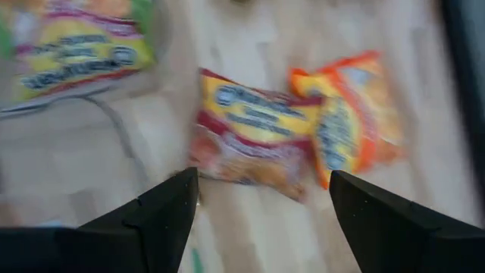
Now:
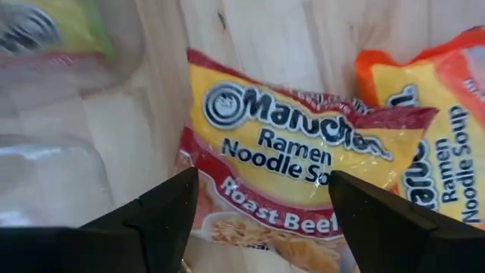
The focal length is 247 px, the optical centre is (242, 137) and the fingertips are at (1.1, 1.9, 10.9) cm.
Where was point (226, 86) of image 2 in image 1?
[225, 86]
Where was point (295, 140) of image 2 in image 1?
[261, 111]
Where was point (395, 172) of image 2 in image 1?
[310, 126]
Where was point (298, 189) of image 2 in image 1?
[264, 134]
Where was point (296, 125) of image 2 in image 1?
[262, 104]
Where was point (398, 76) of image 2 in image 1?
[310, 81]
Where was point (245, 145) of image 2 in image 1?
[237, 115]
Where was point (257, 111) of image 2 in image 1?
[242, 98]
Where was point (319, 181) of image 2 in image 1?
[273, 130]
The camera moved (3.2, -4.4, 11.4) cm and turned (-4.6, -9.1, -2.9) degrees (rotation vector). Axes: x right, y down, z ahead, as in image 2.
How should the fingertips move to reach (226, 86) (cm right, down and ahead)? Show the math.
In image 1: (225, 86)
Lens distortion: small
Without the rotation = (225, 86) rotated by (4.6, 9.1, 2.9) degrees = (268, 65)
Shift in x = 268 - 226 = 42 px
Pixels from centre = 268 - 242 = 26 px
Depth = (focal length * move right - pixels from centre * move ahead) / shift = (247 * 3.2 - 26 * 11.4) / 42 = (790.4 - 296.4) / 42 = 494 / 42 = 11.8 cm
Right of the camera = (x - centre x) * depth / focal length = (226 - 242) * 11.8 / 247 = -0.8 cm
Down from the camera = (y - centre y) * depth / focal length = (86 - 137) * 11.8 / 247 = -2.4 cm
Offset = (right, down, depth) - fingertips = (-0.8, -2.4, 11.8) - (1.1, 1.9, 10.9) = (-1.9, -4.3, 0.9) cm
Would closing now pinch that exact spot? no
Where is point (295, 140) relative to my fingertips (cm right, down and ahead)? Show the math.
In image 1: (261, 111)
Lens distortion: small
Without the rotation = (261, 111) rotated by (4.6, 9.1, 2.9) degrees = (304, 92)
Shift in y = 92 - 140 = -48 px
Pixels from centre = 92 - 137 = -45 px
Depth = (focal length * move down - pixels from centre * move ahead) / shift = (247 * (-4.4) - (-45) * 11.4) / (-48) = (-1086.8 - (-513)) / (-48) = -573.8 / (-48) = 12.0 cm
Right of the camera = (x - centre x) * depth / focal length = (295 - 242) * 12.0 / 247 = 2.6 cm
Down from the camera = (y - centre y) * depth / focal length = (140 - 137) * 12.0 / 247 = 0.1 cm
Offset = (right, down, depth) - fingertips = (2.6, 0.1, 12.0) - (1.1, 1.9, 10.9) = (1.5, -1.8, 1.1) cm
Would closing now pinch that exact spot? no
